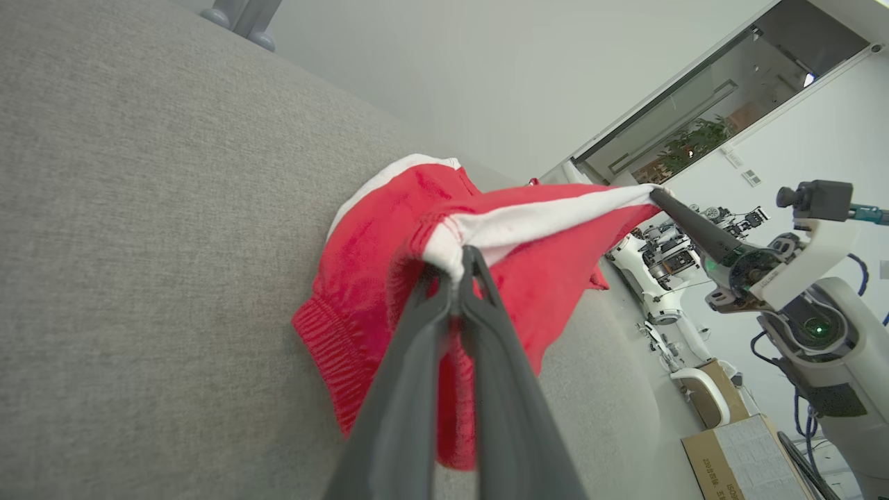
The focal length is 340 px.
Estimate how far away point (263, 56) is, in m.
0.282
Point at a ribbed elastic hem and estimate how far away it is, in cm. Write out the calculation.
Position in the image: (328, 332)
Opposite edges: (319, 370), (364, 349)
Size in the image = √((364 − 319)² + (370 − 349)²) = 50 px
True size ≈ 2.2 cm
Depth = focal length × true size ÷ size in the image = 340 × 2.2 ÷ 50 = 15.0 cm
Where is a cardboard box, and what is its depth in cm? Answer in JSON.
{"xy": [745, 469], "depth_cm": 128.6}
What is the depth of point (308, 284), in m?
0.181
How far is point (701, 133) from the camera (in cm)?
393.2
